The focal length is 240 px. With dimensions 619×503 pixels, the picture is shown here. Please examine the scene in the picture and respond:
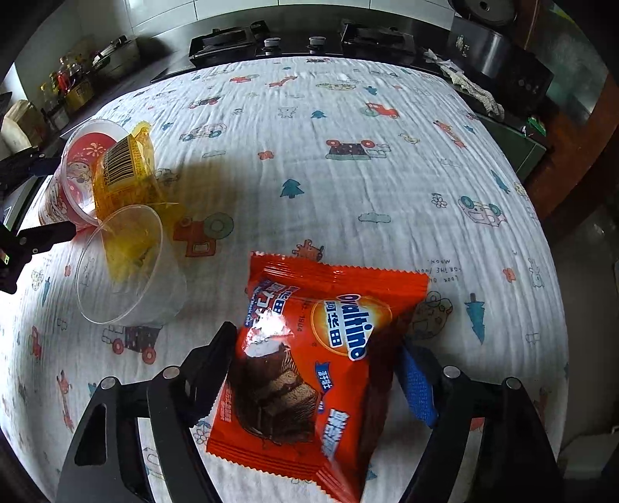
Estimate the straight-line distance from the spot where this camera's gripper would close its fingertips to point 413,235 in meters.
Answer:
0.088

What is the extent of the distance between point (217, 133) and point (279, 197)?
115 millimetres

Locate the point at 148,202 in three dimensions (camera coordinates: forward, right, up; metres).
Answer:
(0.126, -0.104, 0.040)

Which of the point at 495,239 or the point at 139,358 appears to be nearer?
the point at 139,358

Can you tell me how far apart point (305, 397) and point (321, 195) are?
12.4 cm

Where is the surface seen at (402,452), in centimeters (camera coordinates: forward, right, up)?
(8.9, 5.0, -10.0)

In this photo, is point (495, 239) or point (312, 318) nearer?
point (312, 318)

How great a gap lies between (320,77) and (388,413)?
0.371m

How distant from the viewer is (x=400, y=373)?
0.094 m

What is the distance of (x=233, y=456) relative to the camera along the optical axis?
73 millimetres

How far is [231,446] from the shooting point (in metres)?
0.075

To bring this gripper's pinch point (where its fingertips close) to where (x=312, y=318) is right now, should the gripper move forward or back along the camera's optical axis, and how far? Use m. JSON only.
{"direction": "back", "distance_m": 0.041}

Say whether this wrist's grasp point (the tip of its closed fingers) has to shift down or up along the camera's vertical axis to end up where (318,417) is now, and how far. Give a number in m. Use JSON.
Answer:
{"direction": "down", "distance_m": 0.020}

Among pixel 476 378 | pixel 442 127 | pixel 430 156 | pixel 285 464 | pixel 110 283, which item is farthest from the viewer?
pixel 442 127

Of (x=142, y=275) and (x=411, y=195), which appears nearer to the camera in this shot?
(x=142, y=275)

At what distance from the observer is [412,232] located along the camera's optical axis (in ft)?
0.475

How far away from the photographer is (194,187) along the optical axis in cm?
16.5

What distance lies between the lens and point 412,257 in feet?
0.449

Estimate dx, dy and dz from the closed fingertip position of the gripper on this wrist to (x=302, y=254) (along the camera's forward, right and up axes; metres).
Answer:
(0.009, -0.005, 0.042)

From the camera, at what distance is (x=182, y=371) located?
0.070 meters

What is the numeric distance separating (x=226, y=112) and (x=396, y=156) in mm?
187

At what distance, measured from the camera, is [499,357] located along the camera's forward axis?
0.351ft

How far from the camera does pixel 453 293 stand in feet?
0.415

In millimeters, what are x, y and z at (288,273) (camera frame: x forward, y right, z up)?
(107, -9, -5)

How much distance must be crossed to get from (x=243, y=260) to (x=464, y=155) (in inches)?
8.98

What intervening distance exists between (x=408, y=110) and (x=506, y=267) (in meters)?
0.202

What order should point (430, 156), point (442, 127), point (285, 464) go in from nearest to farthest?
point (285, 464) → point (430, 156) → point (442, 127)
